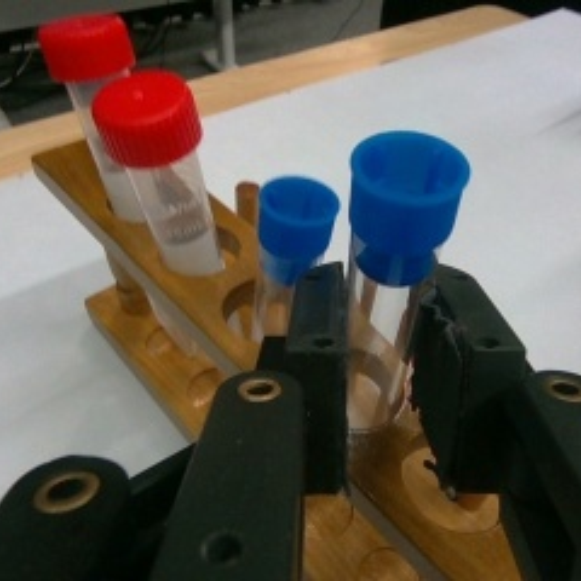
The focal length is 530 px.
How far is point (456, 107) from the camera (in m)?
0.412
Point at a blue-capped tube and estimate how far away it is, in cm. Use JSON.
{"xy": [412, 170], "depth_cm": 6.9}
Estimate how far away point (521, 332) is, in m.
0.250
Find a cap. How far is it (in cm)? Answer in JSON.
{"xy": [144, 105], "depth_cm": 10.6}
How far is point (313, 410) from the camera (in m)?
0.078
